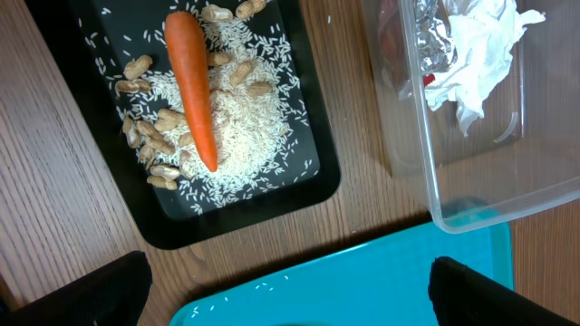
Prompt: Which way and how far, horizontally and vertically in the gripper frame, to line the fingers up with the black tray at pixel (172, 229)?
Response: 11.7cm to the left, 11.4cm down

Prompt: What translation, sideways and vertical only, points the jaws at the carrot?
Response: 8.3cm to the left, 6.3cm up

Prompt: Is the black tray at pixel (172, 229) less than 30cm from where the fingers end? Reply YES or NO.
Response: YES

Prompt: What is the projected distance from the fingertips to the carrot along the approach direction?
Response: around 17.9cm

